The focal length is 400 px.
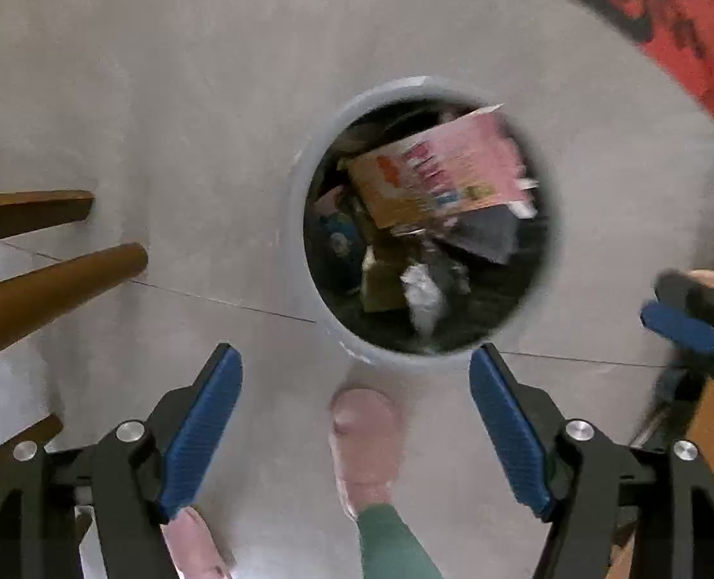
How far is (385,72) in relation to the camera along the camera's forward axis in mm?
506

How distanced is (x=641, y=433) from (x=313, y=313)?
88.6 centimetres

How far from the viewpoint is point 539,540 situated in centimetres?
73.9

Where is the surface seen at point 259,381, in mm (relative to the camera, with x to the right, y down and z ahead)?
(-141, 134, 551)

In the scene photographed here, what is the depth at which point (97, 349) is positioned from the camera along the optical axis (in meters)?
0.50

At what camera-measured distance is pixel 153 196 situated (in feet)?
1.57

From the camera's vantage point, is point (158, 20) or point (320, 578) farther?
point (320, 578)

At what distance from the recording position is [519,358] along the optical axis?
624 mm

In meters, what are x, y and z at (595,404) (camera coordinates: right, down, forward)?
(0.485, 0.244, 0.682)

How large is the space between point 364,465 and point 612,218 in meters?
0.61

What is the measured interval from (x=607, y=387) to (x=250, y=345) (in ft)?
2.25

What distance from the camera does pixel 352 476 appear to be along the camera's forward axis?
0.57m

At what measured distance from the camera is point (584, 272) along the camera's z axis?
621 millimetres

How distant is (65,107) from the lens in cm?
42.4

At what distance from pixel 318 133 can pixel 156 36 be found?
1.257 ft

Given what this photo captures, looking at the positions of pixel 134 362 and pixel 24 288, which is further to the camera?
pixel 134 362

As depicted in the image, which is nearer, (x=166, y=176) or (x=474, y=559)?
(x=166, y=176)

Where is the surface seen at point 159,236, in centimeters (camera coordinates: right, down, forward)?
(-27.0, -6.9, 49.1)

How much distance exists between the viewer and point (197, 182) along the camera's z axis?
48.8 cm

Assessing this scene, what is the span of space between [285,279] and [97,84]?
16.18 inches

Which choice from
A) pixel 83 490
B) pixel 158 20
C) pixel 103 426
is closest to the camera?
pixel 83 490

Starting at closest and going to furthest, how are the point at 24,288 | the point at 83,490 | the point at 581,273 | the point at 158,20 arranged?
the point at 83,490 < the point at 24,288 < the point at 158,20 < the point at 581,273

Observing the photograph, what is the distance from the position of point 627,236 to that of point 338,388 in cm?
60.0
